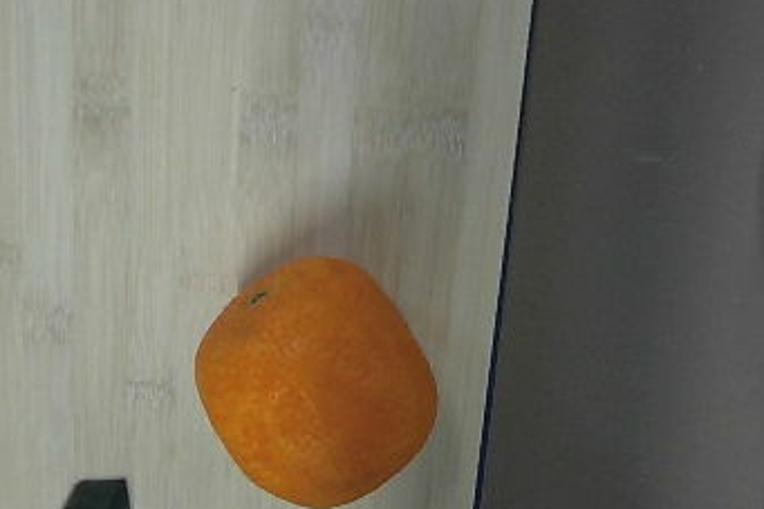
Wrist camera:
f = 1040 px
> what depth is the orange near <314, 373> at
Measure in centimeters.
30.3
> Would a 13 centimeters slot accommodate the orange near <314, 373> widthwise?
yep
